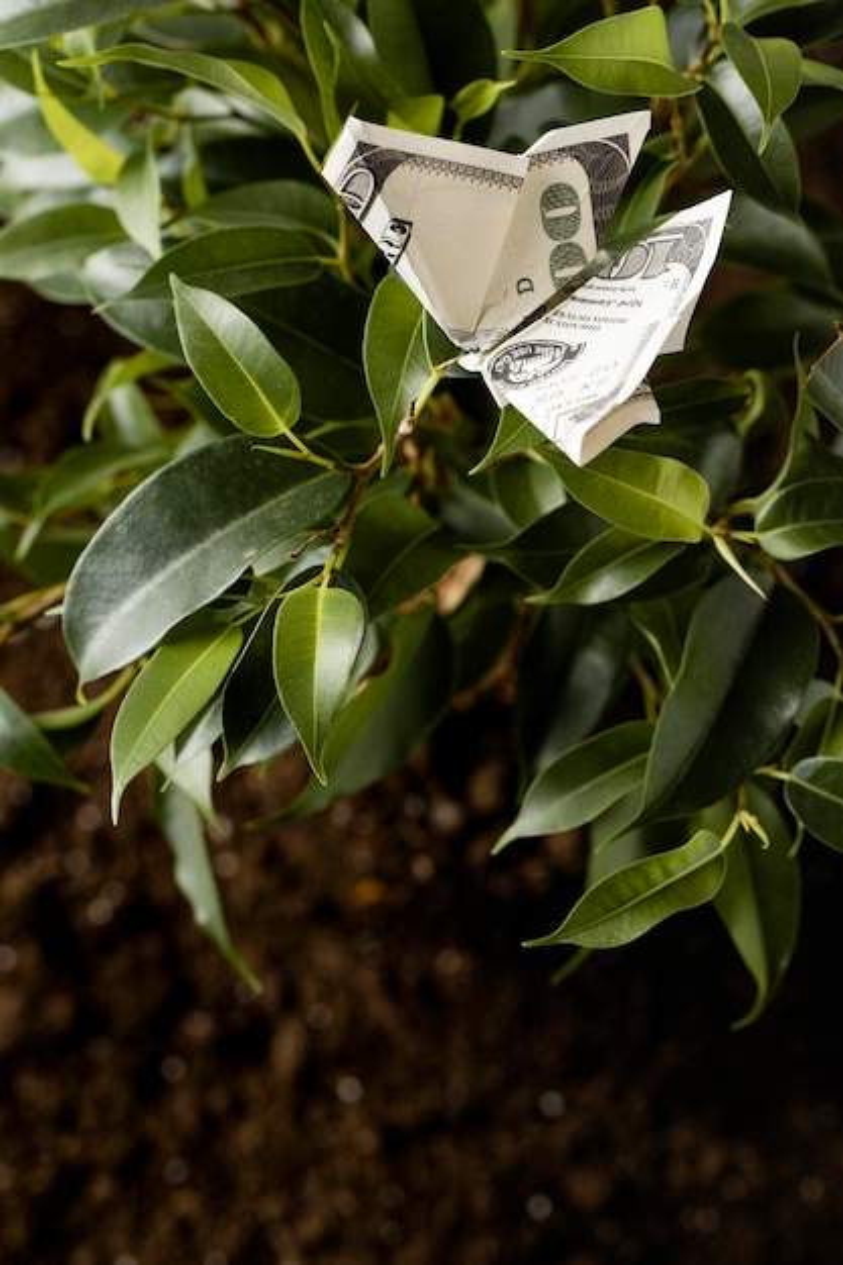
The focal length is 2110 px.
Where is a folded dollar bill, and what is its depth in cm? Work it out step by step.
Position in the image: (534, 265)
Endpoints: (348, 124), (676, 350)
Size in the image = √((676 - 348)² + (350 - 124)²) = 398 px
Real size ≈ 8.0 cm
Distance from the camera = focal length × real size / size in the image = 2110 × 8.0 / 398 = 42.4 cm
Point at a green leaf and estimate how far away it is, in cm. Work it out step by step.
Position in the image: (186, 544)
Endpoints: (65, 637), (302, 461)
Size in the image = √((302 - 65)² + (637 - 461)²) = 295 px
Real size ≈ 6.3 cm
Distance from the camera = focal length × real size / size in the image = 2110 × 6.3 / 295 = 45.1 cm
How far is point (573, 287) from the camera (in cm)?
43.7
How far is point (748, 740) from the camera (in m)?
0.481
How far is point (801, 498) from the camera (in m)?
0.459
